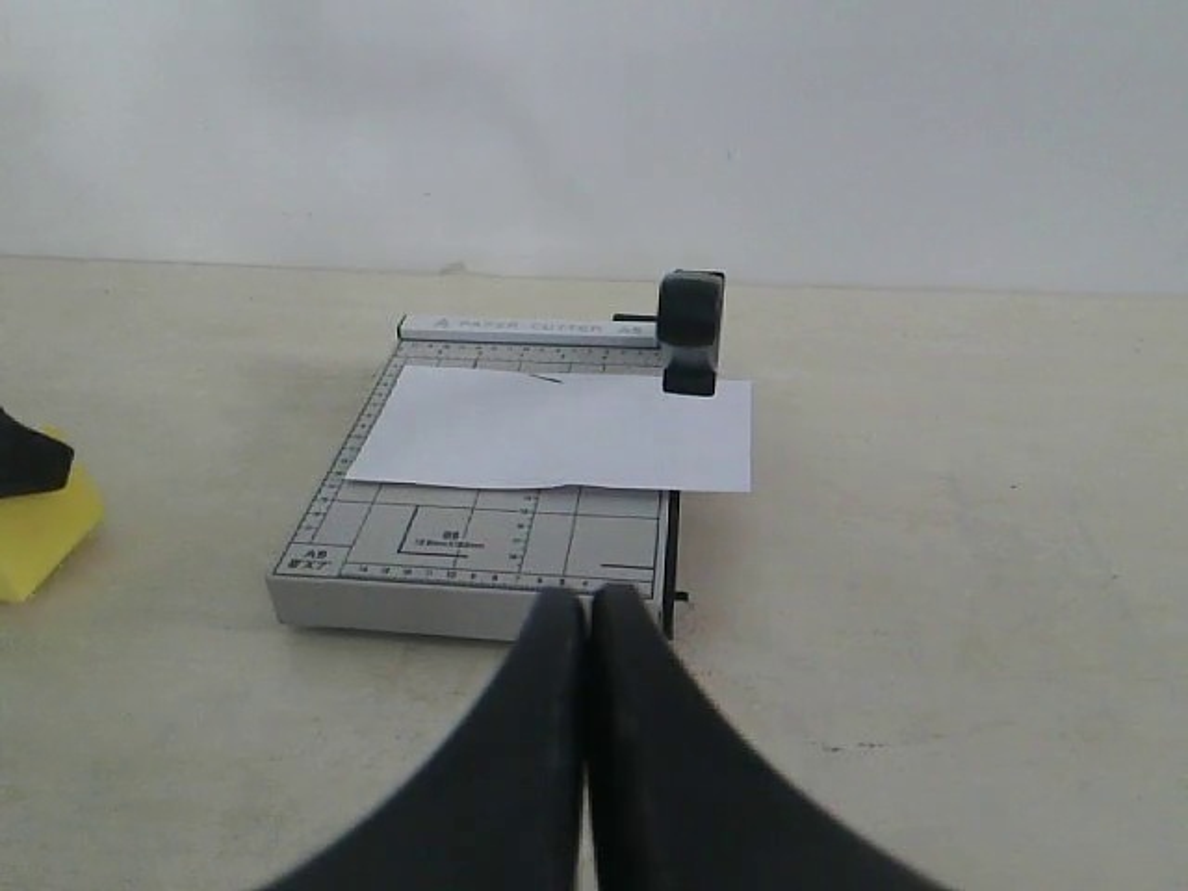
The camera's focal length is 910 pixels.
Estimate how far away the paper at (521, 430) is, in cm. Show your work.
Physical size ≈ 20.0 cm
Edge pixels: (376, 424), (748, 440)
Size in pixels = sqrt((748 - 376)^2 + (440 - 424)^2) = 372 px
Depth = focal length * physical size / size in pixels = 910 * 20.0 / 372 = 48.9 cm
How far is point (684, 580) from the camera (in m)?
0.448
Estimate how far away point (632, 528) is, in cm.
42.6
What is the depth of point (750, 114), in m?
0.610
